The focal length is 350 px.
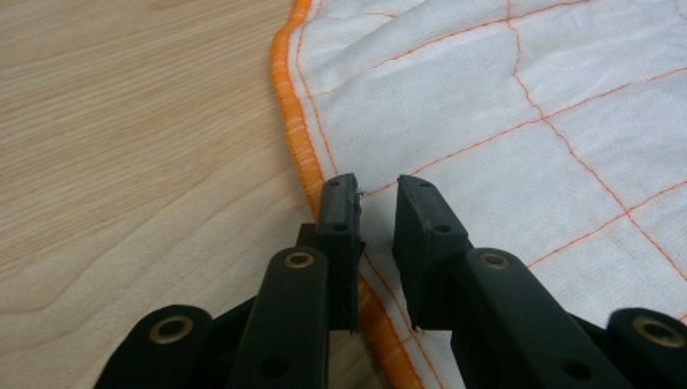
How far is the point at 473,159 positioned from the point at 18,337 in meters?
0.150

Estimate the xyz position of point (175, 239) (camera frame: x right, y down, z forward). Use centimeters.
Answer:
(-5.3, 1.4, 11.1)

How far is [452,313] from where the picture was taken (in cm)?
7.7

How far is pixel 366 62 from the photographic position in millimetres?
143

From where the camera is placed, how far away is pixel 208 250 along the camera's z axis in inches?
4.30

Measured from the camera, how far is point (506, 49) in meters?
0.152

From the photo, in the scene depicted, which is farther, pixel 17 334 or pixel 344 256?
pixel 17 334

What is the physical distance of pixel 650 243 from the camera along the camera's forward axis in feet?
0.377

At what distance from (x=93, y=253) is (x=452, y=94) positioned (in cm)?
13.8

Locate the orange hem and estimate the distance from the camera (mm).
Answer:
[295,138], 125 mm

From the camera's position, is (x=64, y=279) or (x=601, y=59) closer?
(x=64, y=279)

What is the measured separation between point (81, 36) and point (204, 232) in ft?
0.358

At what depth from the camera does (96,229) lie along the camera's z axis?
11.1 centimetres

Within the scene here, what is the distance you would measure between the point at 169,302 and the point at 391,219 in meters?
0.069

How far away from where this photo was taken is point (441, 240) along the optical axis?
0.073 meters

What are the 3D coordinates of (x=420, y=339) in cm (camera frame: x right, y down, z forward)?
(1.9, 3.6, 8.7)

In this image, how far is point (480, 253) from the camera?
0.237 ft

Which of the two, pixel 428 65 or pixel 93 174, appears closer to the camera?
pixel 93 174
